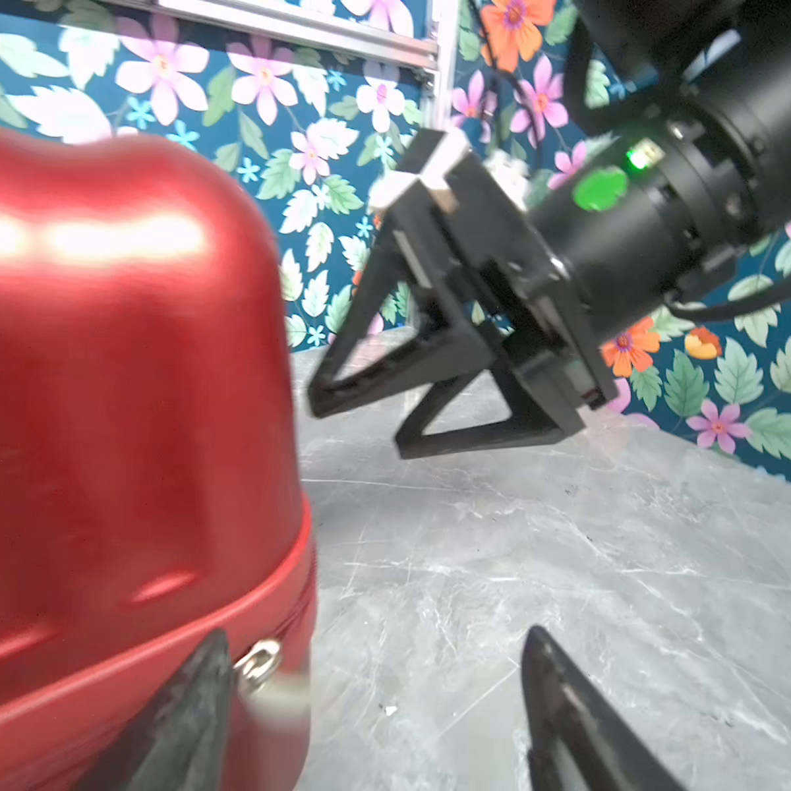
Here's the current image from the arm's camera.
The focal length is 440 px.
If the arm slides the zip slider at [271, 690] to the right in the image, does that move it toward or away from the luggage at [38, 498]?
away from
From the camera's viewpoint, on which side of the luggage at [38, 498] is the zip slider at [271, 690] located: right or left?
right
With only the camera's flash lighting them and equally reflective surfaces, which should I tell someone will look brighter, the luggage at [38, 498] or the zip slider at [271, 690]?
the luggage
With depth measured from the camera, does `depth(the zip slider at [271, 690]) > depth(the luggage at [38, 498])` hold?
yes
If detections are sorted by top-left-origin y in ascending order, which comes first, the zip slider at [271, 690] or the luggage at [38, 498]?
the luggage
